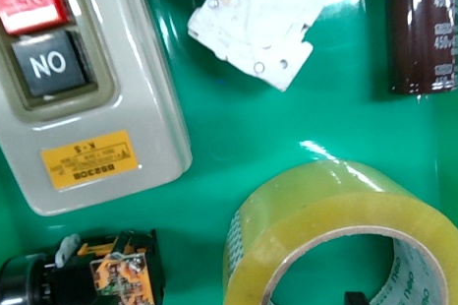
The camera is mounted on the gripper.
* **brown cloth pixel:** No brown cloth in this image.
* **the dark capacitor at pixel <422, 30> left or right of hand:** right
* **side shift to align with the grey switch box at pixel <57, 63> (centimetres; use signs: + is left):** 5.3
